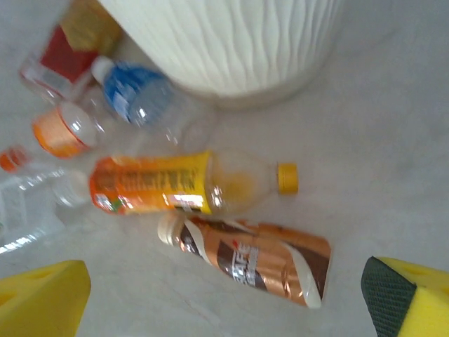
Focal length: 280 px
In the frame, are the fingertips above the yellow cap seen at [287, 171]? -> No
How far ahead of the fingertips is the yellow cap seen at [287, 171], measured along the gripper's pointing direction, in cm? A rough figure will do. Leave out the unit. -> 15
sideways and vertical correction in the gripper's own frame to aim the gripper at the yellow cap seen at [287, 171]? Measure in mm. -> right: 58, down: 39
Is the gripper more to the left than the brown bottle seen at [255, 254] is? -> Yes
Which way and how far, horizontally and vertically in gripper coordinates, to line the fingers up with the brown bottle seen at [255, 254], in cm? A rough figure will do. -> right: 3, down: 9
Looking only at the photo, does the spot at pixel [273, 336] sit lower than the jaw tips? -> Yes
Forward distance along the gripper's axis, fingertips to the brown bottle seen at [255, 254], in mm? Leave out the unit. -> 104
